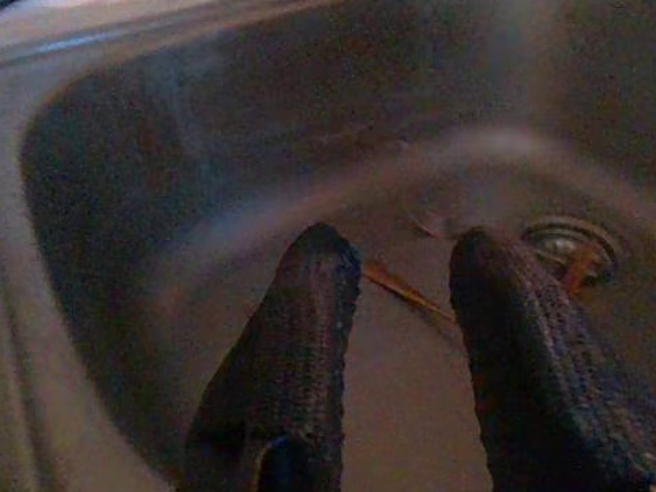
In terms of distance from the camera, does the spot at [102, 477] exceed the spot at [175, 83]? No.
Depth of the spot at [284, 67] from the viewer? Answer in a sentence. The camera is 41.2 cm from the spot at [284, 67].
camera to the spot at [109, 442] distance pls
Tell me briefly. Around 16.0 cm.
Could you estimate how far the spot at [508, 286] is from the camera? Tell me briefly. 7.7 cm from the camera.
What's farther from the viewpoint: the spot at [4, 301] or the spot at [265, 70]? Answer in a sentence. The spot at [265, 70] lies farther out.
How far apart, point to point, are the spot at [284, 67] and the spot at [508, 286]? Answer in a sentence. It's about 36.7 cm.
